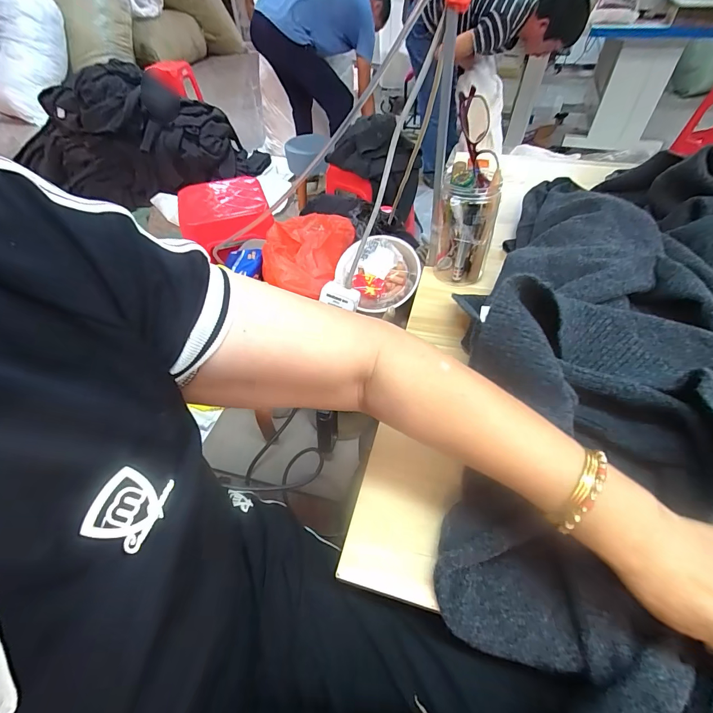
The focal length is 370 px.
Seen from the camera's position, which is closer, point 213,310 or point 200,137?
point 213,310

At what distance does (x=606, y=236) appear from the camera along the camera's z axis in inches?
19.89

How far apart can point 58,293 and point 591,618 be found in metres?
0.40

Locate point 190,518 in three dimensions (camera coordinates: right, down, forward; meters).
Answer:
(-0.098, 0.095, 0.214)

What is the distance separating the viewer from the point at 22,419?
0.15 m

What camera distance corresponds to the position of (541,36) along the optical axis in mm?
1601

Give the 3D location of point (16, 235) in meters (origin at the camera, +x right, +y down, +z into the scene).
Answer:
(-0.133, -0.048, 0.143)

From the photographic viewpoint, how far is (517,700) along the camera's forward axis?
1.021 ft

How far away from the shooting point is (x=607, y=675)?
0.879 feet

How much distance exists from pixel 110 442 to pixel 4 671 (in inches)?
3.46

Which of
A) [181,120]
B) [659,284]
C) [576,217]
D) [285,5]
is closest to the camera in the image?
[659,284]

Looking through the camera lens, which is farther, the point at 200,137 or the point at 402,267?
the point at 200,137

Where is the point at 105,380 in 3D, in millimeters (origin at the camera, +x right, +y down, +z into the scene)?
(-116, 11, 169)

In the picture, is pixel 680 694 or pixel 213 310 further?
pixel 680 694

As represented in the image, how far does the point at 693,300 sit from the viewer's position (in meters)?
0.41

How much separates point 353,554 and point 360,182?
1.39 metres

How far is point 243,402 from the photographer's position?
10.53 inches

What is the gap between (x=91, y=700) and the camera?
161 mm

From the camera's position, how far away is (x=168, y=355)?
0.619 feet

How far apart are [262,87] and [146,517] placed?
9.261ft

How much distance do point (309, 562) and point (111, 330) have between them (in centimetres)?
32.3

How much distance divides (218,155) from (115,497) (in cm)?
265.6

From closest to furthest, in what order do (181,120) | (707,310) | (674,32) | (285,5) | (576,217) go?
(707,310) → (576,217) → (285,5) → (674,32) → (181,120)
